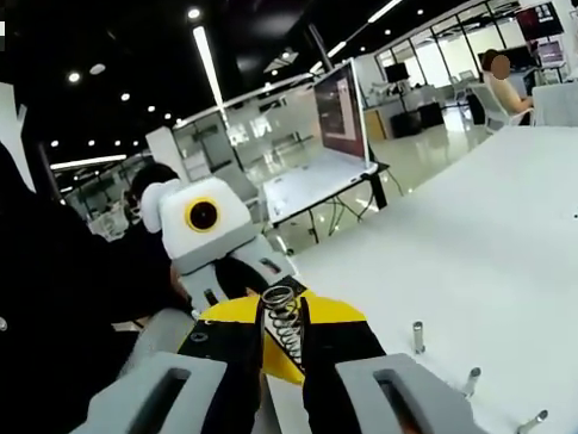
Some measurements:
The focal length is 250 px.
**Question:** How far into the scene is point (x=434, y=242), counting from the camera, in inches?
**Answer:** 17.5 inches

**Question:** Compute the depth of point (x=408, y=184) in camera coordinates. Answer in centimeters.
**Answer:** 263.8 centimeters

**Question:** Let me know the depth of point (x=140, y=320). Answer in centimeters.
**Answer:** 27.5 centimeters

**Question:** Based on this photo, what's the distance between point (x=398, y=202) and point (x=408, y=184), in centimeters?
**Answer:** 224.8 centimeters

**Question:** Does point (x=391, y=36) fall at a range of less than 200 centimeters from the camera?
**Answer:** no

